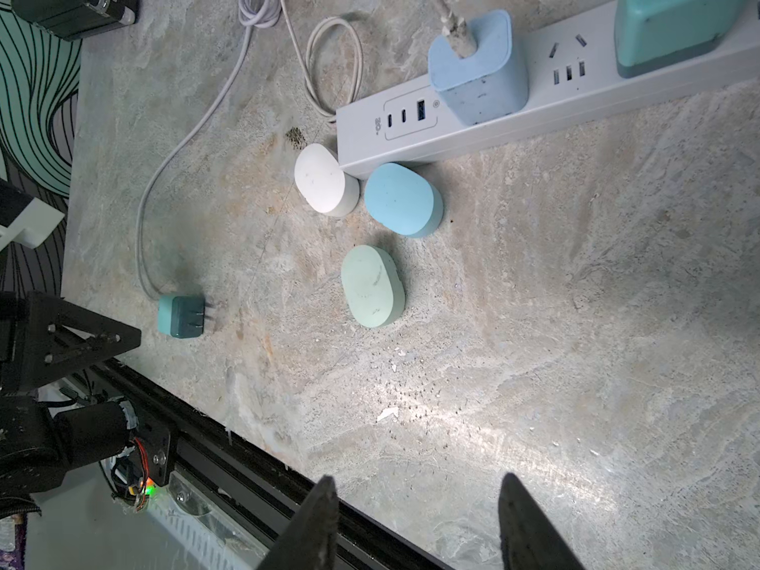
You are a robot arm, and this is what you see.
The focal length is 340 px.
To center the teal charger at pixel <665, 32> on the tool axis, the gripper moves 11 centimetres right and 12 centimetres up.
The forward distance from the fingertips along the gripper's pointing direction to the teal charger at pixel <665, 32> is 11 centimetres.
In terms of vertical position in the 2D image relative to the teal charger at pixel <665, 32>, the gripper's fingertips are further down.
